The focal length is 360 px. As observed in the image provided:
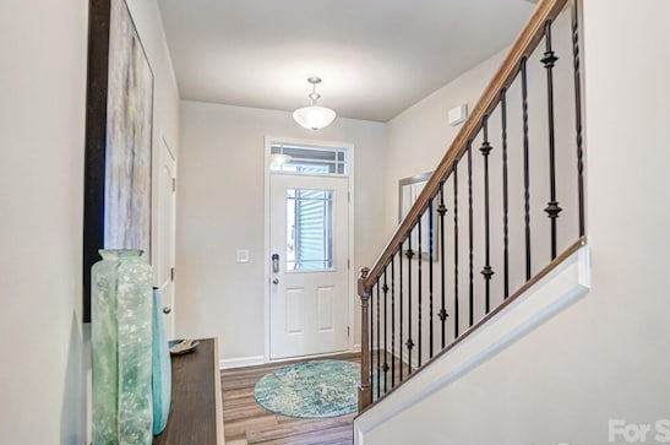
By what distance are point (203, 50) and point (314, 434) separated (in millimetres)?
2782

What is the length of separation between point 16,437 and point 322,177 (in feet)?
11.3

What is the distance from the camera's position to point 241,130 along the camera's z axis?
3.69m

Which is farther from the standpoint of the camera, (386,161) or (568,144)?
(386,161)

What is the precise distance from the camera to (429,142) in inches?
133

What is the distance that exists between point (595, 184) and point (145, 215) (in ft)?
5.31

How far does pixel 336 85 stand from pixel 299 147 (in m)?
0.95

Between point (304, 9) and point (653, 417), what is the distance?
2314mm

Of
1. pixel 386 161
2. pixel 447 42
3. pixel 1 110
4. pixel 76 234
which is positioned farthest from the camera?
pixel 386 161

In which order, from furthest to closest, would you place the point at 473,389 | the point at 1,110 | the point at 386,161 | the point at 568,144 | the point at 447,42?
the point at 386,161, the point at 447,42, the point at 568,144, the point at 473,389, the point at 1,110

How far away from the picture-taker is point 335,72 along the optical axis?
289 cm

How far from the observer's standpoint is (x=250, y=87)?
3.20 meters

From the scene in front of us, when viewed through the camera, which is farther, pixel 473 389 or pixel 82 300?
pixel 473 389

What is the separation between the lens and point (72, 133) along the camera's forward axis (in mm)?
829

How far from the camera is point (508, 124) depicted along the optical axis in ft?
8.14

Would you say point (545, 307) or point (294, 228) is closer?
point (545, 307)

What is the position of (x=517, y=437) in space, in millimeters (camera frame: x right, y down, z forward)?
(568, 666, 1082)

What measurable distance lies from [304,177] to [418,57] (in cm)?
168

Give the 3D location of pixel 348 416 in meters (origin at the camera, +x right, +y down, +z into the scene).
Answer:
(0.10, 1.44, 2.63)

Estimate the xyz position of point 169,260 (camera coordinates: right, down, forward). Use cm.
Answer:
(-133, 31, 291)

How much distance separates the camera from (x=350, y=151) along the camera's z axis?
13.2 feet

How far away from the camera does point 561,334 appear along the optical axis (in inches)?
37.3

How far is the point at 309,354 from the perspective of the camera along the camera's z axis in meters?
3.81
